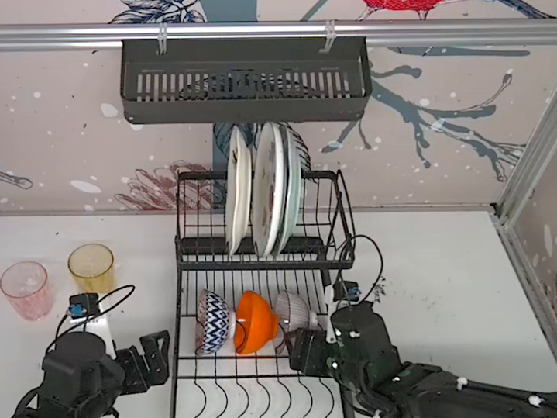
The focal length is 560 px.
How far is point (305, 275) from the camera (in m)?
1.104
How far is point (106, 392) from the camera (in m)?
0.696
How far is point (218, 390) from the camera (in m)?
0.951
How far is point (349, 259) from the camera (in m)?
0.828
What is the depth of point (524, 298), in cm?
108.5
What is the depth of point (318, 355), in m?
0.830
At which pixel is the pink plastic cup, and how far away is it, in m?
(29, 293), 1.002 m
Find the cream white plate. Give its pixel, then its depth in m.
(238, 166), 0.761 m
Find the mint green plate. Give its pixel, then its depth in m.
(283, 157), 0.767 m
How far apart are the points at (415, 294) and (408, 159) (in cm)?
29.2
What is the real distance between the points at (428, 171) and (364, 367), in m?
0.652
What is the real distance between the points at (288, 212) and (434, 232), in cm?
57.2
